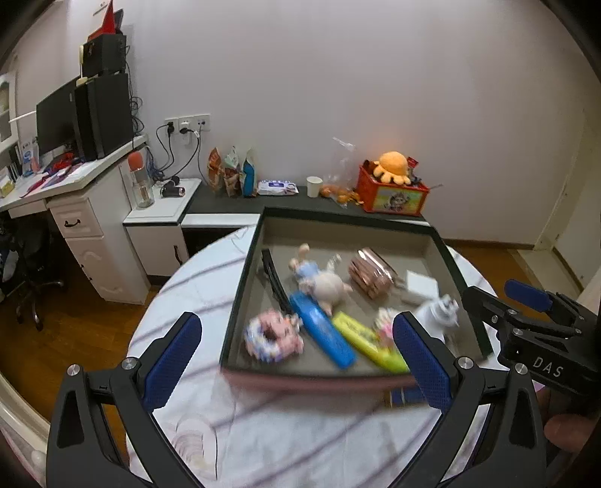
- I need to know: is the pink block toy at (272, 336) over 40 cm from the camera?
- No.
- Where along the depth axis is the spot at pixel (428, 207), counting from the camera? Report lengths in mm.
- Roughly 1335 mm.
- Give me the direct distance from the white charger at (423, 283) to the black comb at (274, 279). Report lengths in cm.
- It's about 20.1 cm.
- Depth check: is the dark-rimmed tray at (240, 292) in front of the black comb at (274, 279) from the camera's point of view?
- Yes.
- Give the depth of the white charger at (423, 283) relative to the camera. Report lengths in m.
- 0.281 m from the camera.
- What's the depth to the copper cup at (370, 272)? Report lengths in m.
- About 0.272 m from the camera.
